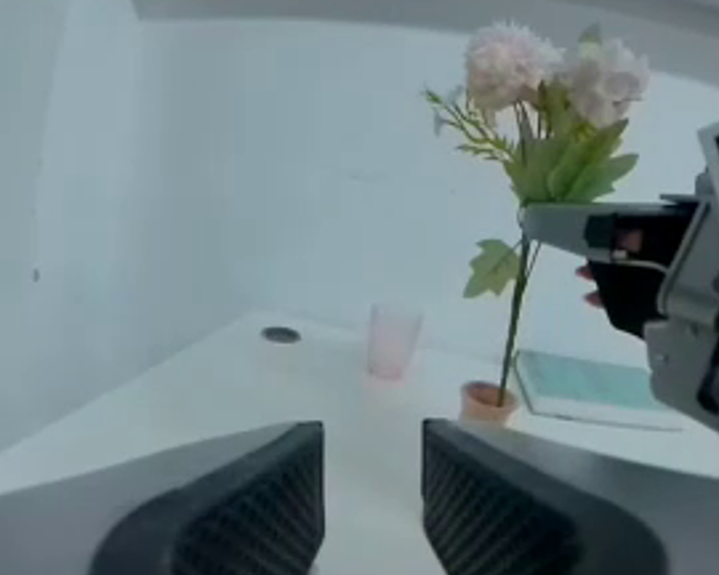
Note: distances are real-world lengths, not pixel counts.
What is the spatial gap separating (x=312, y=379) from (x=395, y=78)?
1.701 feet

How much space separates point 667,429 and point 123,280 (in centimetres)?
108.5

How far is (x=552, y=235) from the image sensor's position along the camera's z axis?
0.734 ft

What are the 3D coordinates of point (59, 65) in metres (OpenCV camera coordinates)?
(-0.586, -0.406, 0.593)

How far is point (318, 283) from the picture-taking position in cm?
75.8

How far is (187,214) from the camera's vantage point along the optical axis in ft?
2.60

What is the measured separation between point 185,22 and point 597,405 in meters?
1.04

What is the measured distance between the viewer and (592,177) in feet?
0.75

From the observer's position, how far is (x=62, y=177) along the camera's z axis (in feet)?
2.25

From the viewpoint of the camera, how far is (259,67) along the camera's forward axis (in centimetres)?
69.1

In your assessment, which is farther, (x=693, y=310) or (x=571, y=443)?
(x=571, y=443)

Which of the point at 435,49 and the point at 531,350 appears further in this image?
the point at 531,350

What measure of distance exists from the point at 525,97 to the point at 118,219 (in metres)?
0.90

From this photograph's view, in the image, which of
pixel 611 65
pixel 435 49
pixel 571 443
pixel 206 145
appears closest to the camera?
pixel 611 65

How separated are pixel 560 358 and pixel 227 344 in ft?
1.84

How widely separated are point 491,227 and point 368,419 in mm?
383

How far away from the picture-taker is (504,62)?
218 mm

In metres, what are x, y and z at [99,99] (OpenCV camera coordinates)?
(-0.557, -0.380, 0.704)

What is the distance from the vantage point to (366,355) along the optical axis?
661 millimetres

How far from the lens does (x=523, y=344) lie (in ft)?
2.29

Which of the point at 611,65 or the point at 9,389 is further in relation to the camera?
the point at 9,389

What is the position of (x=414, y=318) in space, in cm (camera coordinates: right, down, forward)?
(7.9, 4.6, 58.8)

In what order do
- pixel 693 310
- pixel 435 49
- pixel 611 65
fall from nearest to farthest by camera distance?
pixel 693 310
pixel 611 65
pixel 435 49
